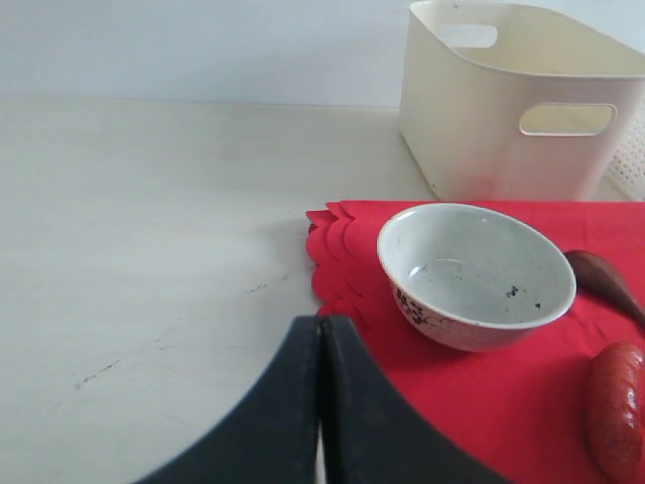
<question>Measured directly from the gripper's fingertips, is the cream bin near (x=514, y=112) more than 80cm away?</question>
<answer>No.</answer>
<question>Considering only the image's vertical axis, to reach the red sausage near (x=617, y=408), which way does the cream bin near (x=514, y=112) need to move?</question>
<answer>Down.</answer>
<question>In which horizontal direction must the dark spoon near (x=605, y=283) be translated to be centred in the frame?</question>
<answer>Left.</answer>
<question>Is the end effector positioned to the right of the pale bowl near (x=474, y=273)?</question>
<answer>No.</answer>
